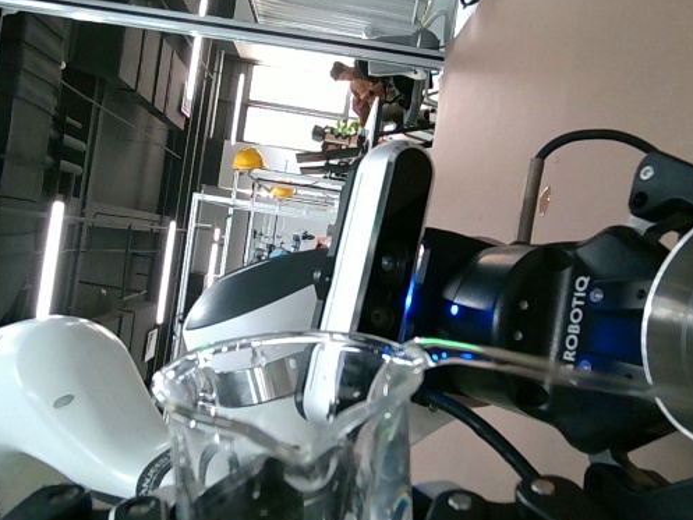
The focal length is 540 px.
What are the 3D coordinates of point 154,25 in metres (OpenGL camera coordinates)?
(-0.455, 0.555, -1.266)

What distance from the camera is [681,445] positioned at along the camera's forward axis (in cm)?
33.2

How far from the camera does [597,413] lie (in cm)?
16.1

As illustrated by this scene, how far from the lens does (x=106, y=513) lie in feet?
0.366

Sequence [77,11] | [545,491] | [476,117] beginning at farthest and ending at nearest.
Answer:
[77,11]
[476,117]
[545,491]

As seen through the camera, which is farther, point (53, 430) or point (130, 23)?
point (130, 23)

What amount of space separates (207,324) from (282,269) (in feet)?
0.130

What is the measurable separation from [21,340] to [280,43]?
42.15 inches

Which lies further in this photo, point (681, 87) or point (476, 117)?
point (476, 117)

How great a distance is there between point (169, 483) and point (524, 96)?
0.619 meters

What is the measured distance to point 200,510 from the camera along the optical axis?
0.333ft

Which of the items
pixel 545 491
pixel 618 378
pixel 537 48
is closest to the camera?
pixel 545 491

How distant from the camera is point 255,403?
127 millimetres

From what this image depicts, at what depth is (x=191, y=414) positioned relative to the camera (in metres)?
0.106

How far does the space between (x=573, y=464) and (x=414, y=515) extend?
399 millimetres

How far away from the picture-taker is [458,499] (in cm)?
11.2

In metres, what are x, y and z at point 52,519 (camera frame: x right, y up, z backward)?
(-0.052, -0.046, -0.095)

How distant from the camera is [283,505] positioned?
10.2 cm

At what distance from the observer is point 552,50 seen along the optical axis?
633 millimetres

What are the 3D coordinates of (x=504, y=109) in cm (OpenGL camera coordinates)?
(23.2, 22.2, -78.7)

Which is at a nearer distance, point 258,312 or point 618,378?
point 618,378

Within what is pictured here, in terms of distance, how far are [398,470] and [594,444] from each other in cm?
8.8

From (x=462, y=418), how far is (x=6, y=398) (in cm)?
35.0
